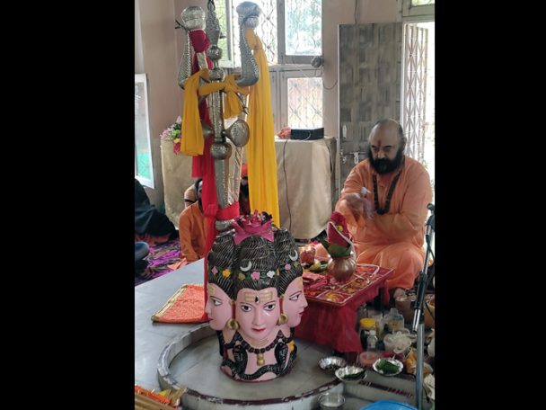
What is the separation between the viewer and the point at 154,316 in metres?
4.66

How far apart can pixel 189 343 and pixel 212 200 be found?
1.08 m

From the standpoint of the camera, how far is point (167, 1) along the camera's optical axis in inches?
353

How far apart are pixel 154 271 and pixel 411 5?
438 cm

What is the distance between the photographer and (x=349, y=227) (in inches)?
205

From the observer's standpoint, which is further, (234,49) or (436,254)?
(234,49)

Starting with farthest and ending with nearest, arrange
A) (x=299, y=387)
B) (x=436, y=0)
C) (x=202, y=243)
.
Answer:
(x=202, y=243), (x=299, y=387), (x=436, y=0)

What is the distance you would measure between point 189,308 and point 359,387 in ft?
5.87

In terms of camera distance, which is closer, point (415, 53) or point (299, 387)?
point (299, 387)

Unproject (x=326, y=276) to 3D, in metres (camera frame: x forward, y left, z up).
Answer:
(4.40, -0.41, -0.55)

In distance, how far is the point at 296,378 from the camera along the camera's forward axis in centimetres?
369

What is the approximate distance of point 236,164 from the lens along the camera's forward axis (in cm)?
425

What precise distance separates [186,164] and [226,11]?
2374mm

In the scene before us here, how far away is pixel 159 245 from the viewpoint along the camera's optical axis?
26.9 ft

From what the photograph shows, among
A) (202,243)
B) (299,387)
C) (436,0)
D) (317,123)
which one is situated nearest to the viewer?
(436,0)

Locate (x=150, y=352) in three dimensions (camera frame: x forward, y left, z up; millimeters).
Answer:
(4104, 871, -1044)

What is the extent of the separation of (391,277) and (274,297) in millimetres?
1467

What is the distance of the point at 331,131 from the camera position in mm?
7845

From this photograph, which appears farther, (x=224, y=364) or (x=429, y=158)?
(x=429, y=158)

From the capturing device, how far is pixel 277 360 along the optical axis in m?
3.69

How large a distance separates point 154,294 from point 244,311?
203 centimetres

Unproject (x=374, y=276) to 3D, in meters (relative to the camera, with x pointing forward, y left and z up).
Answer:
(4.29, -0.76, -0.53)

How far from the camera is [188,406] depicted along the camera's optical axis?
11.3ft
